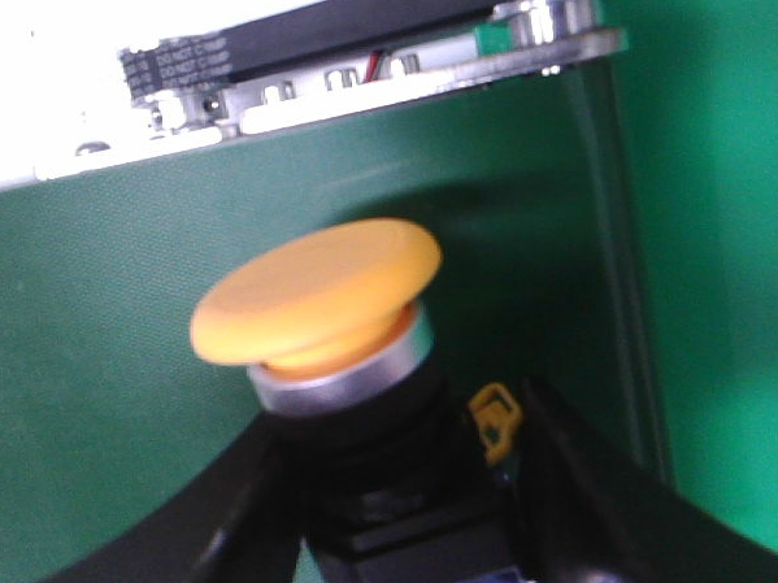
Q1. Does reaching the button @ <320, 301> mean moving the hand left or right?
A1. left

